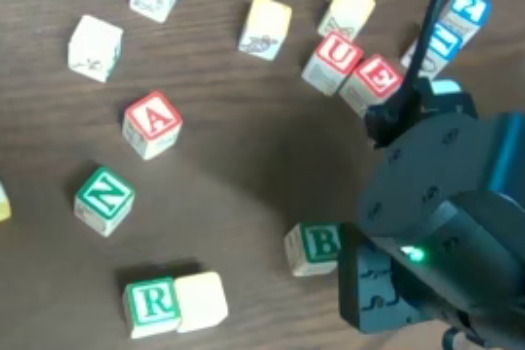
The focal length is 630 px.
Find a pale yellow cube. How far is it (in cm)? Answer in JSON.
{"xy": [197, 288], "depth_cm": 40.2}
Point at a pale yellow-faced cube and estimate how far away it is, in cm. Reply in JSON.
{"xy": [267, 28], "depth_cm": 47.2}
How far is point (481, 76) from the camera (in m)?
0.535
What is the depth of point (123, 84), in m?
0.471
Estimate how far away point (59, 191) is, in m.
0.438
